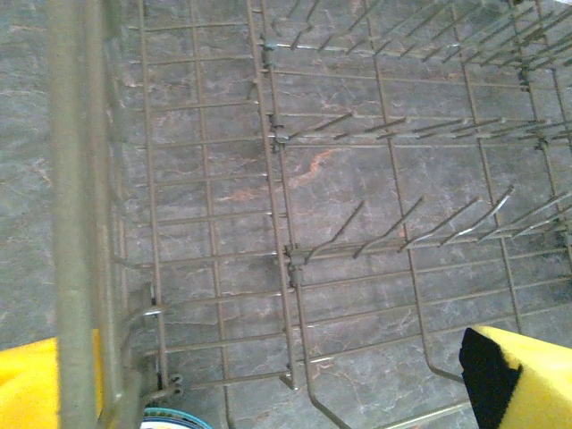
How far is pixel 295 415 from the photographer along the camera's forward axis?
0.937ft

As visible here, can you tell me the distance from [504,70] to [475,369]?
18.92 inches

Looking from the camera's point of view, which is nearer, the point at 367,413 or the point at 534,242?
the point at 367,413

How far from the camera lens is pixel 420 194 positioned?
36.6cm

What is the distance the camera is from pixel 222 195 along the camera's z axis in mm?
303

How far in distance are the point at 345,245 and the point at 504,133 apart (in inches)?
10.24

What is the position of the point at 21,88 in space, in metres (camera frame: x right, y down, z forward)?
(-0.203, -0.100, 0.272)

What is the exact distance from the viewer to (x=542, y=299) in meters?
0.388

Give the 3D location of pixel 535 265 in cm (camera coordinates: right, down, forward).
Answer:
(28.8, 5.7, 39.5)

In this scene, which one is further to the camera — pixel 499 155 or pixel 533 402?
pixel 499 155

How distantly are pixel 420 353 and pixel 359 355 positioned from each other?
6.5 centimetres

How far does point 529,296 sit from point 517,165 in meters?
0.152

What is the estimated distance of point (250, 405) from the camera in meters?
0.277

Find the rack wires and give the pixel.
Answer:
(286, 260)

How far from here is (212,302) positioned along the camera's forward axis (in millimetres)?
284

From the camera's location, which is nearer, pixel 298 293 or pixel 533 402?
pixel 533 402

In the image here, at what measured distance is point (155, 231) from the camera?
281mm

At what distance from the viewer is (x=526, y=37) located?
466 mm
